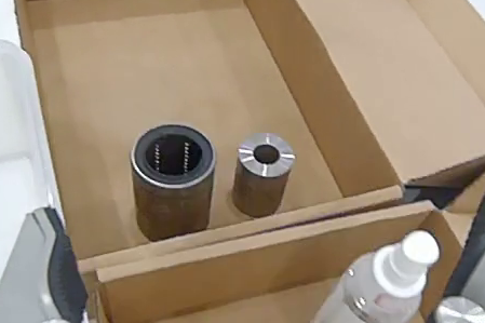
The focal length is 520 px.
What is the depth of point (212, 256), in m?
0.291
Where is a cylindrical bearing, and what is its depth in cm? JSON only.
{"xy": [160, 161], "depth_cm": 33.6}
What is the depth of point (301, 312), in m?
0.351
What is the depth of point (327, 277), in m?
0.366
